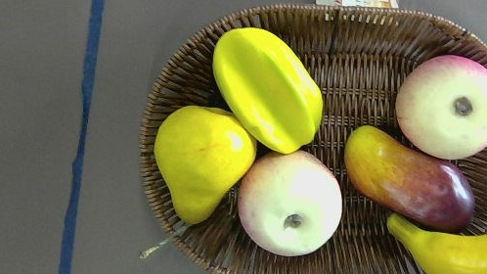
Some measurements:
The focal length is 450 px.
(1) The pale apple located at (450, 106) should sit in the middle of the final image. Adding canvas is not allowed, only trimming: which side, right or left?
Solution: left
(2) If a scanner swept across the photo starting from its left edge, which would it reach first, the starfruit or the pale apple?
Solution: the starfruit
